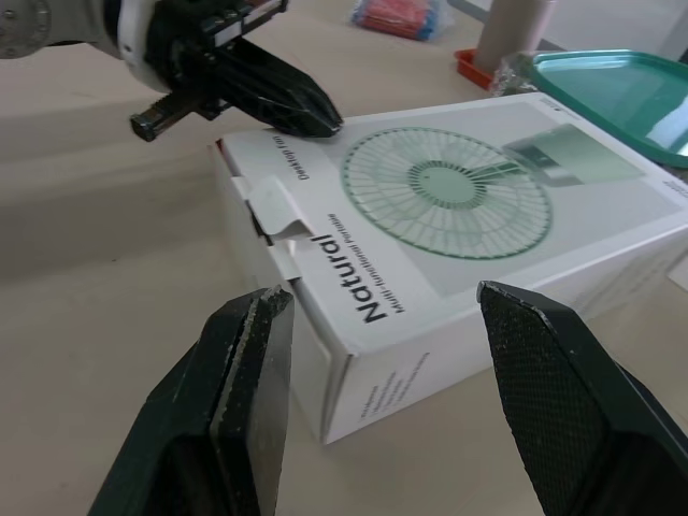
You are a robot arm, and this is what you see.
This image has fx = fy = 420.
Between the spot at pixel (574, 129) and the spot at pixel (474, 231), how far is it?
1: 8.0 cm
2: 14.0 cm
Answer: 2: 14.0 cm
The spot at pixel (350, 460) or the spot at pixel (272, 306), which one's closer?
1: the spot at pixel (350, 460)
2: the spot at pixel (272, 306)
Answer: 2: the spot at pixel (272, 306)
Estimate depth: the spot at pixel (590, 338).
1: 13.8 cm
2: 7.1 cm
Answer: 2: 7.1 cm
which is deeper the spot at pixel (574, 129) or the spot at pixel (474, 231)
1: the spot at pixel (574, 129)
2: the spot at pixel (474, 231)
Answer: 1: the spot at pixel (574, 129)
